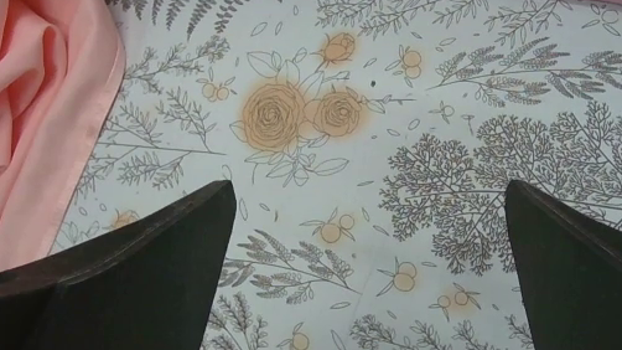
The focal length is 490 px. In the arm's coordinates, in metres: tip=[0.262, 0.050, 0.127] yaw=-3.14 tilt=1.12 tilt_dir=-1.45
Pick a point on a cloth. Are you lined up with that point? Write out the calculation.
Cloth: at (47, 44)
Going straight down, the gripper lands at: (424, 215)
Offset right in the picture: about -0.239 m
Offset up in the picture: about 0.111 m
Picture right, in the arm's axes = (cos(yaw), sin(yaw)) = (cos(-3.14), sin(-3.14)) = (-1.000, -0.002)
Picture up, in the arm's axes = (-sin(yaw), cos(yaw)) = (0.002, -1.000)
Move = offset right * picture right + offset up * picture up = -0.239 * (-1.000, -0.002) + 0.111 * (0.002, -1.000) = (0.239, -0.111) m
Goal = tip + move = (0.262, 0.050) + (0.239, -0.111) = (0.501, -0.061) m
Length of the move = sqrt(0.239^2 + (-0.111)^2) = 0.264 m
Lined up (within 0.02 m)? 0.264 >= 0.02, so no
